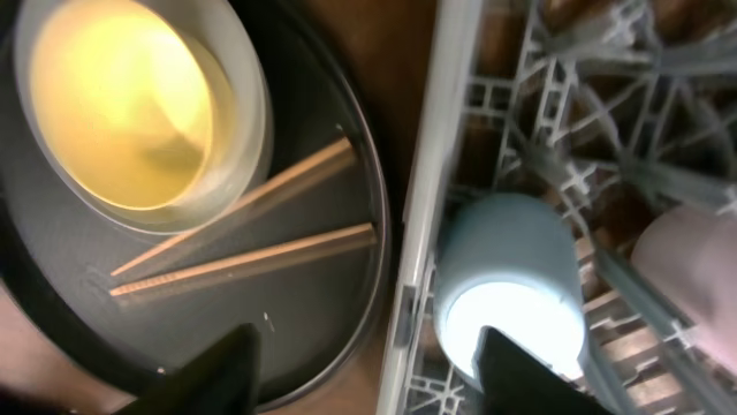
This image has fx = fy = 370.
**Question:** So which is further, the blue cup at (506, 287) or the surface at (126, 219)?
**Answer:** The surface at (126, 219) lies farther out.

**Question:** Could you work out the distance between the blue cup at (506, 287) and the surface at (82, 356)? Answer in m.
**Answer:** Approximately 0.39 m.

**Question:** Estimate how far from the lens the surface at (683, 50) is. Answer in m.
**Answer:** Depth: 0.18 m.

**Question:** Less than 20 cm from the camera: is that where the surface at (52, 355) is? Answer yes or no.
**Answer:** No.

